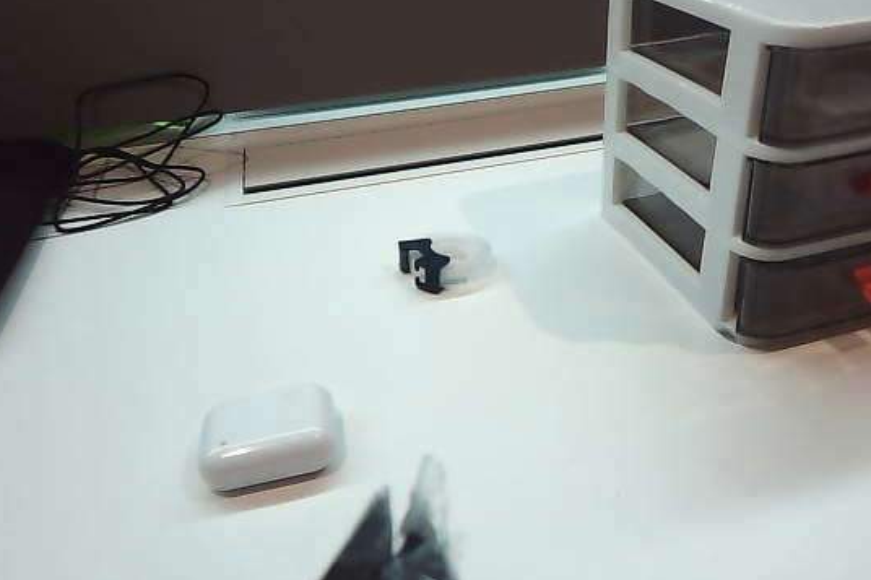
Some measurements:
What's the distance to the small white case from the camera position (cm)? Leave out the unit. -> 30.4
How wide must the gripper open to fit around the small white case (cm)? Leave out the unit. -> 3.9
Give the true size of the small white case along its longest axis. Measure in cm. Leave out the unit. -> 5.9
